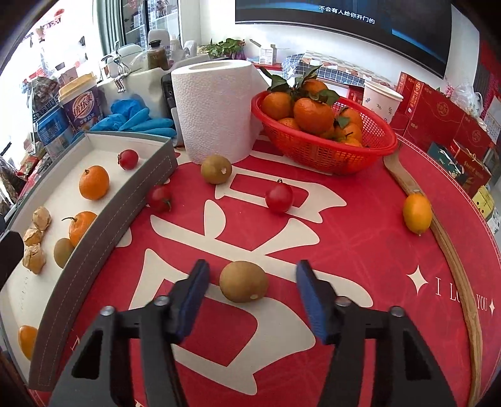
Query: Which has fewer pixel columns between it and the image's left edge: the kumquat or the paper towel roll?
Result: the paper towel roll
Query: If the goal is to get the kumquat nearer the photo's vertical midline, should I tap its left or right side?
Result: right
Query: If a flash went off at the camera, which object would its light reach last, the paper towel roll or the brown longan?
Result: the paper towel roll
